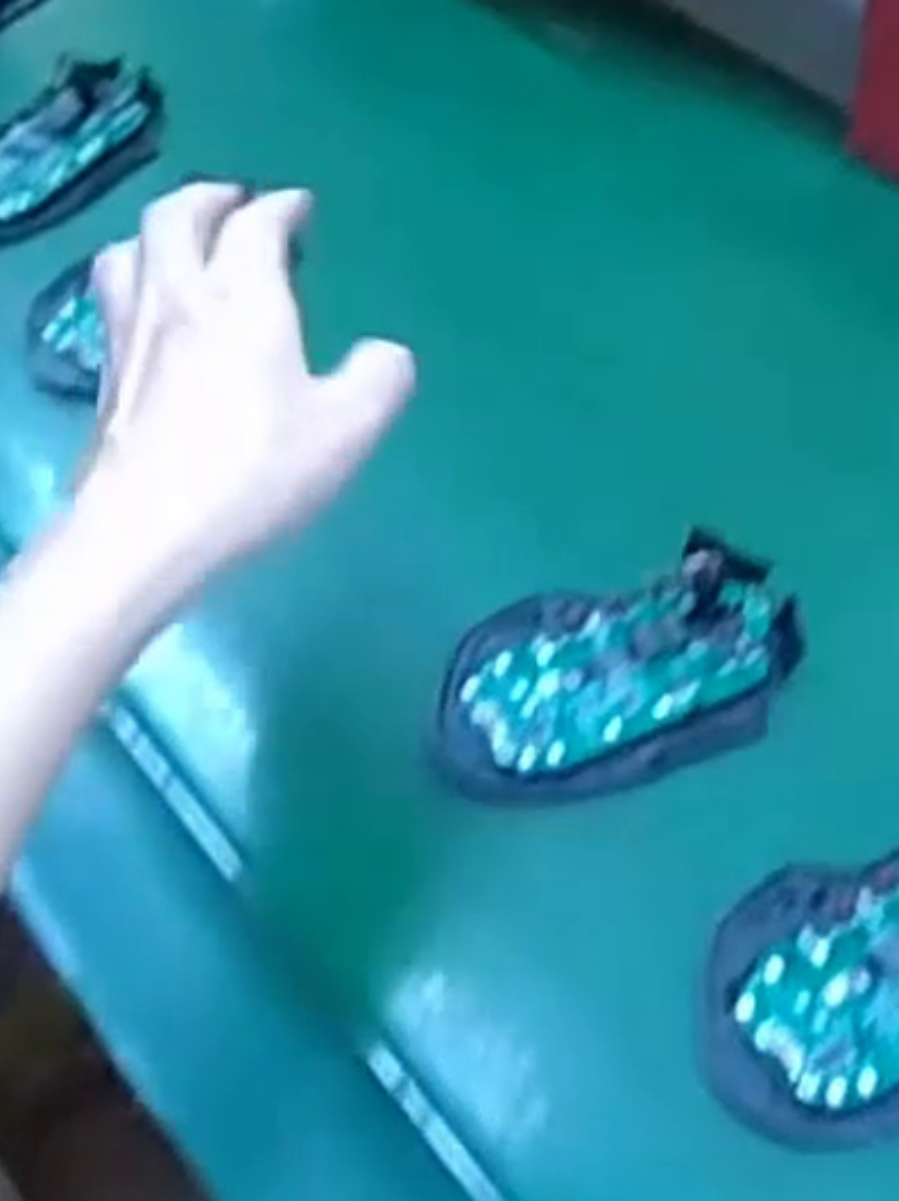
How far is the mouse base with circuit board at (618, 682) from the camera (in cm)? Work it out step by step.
Edge pixels: (433, 752), (796, 604)
True size ≈ 12.1 cm
Apparent size = √((796 - 433)² + (752 - 604)²) = 392 px
Focal length ≈ 1600 px
Distance = focal length · true size / apparent size = 1600 · 12.1 / 392 = 49.4 cm
